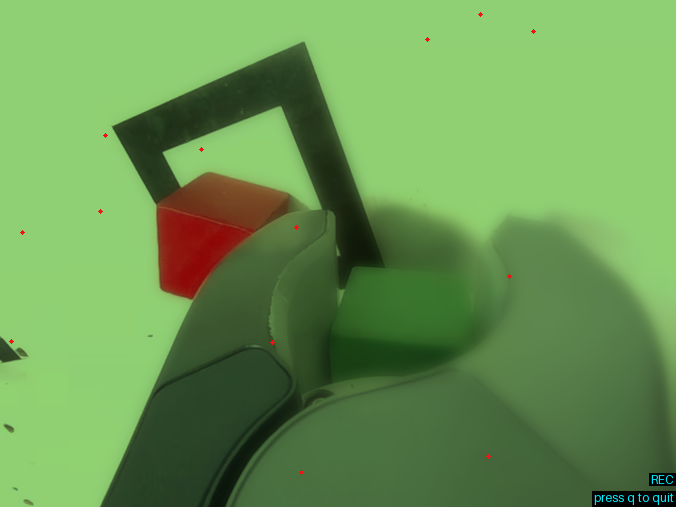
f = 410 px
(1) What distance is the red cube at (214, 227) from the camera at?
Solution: I'd say 15 centimeters.
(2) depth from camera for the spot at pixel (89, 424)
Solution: Close to 30 centimeters.
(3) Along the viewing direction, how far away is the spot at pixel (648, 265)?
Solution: Close to 16 centimeters.
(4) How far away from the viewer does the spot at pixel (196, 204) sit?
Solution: Depth: 16 centimeters.
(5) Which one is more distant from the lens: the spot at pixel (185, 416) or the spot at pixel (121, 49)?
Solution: The spot at pixel (121, 49) is further.
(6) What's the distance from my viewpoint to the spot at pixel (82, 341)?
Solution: About 26 centimeters from the camera.
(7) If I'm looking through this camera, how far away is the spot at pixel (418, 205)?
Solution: Estimated at 17 centimeters.
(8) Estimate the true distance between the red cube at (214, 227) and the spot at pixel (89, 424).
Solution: Roughly 25 centimeters in a straight line.
